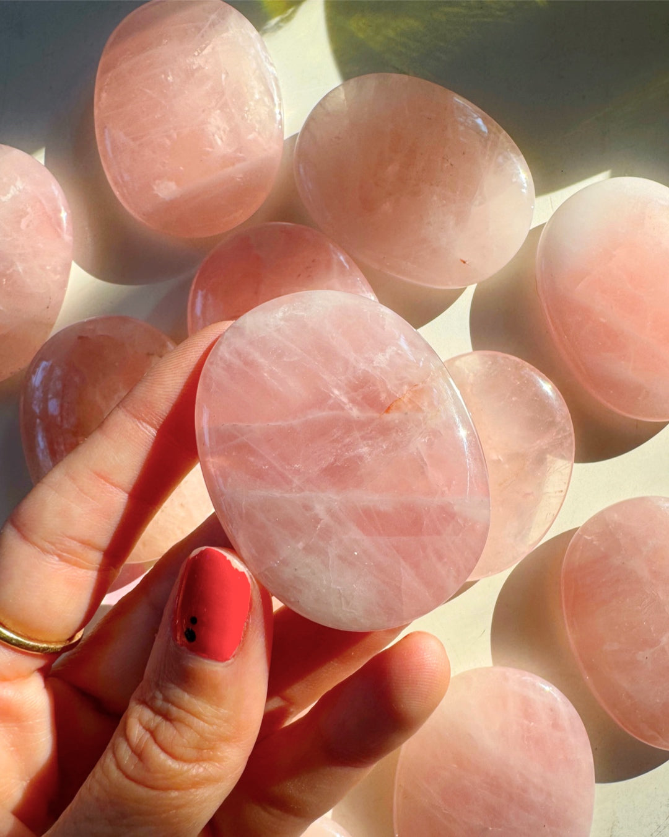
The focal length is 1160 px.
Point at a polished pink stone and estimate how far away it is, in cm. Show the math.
Pixel: (341, 459)
Endpoints: (266, 303), (414, 617)
Apparent size = √((414 − 266)² + (617 − 303)²) = 347 px
Real size ≈ 5.6 cm
Distance from the camera = focal length × real size ÷ apparent size = 1160 × 5.6 ÷ 347 = 18.7 cm
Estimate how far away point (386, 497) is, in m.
0.186
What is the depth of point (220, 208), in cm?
23.5
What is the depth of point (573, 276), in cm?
24.3
